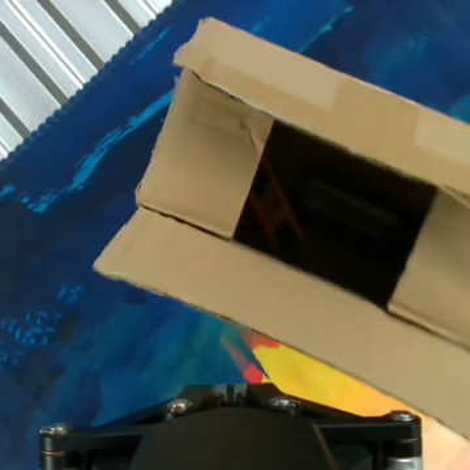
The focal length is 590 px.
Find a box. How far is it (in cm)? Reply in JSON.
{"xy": [341, 216], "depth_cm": 43.4}
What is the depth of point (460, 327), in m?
0.316
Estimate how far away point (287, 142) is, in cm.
44.0
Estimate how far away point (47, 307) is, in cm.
46.3
